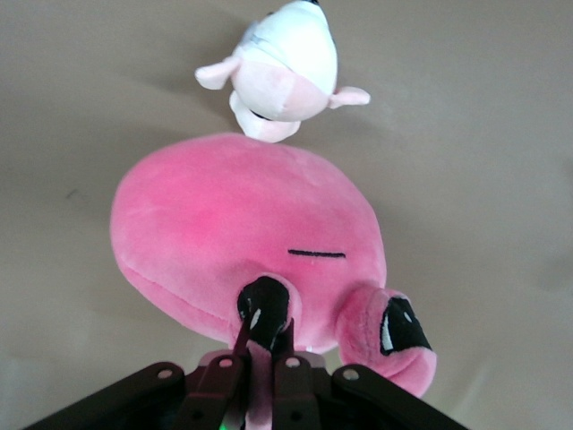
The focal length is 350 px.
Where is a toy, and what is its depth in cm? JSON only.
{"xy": [281, 69], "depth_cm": 29.8}
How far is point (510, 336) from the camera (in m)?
0.691
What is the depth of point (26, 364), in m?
0.527
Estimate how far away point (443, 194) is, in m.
0.559
